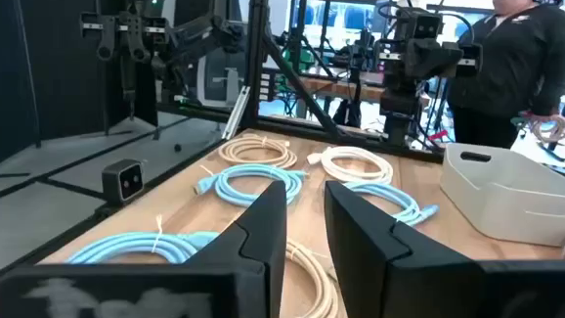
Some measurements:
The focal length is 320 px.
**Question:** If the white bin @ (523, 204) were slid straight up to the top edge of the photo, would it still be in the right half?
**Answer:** Yes

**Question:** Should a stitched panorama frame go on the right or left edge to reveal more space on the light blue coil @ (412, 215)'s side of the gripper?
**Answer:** Right

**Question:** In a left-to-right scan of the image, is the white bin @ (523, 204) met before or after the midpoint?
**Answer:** After

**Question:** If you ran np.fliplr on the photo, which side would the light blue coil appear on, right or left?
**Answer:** Left

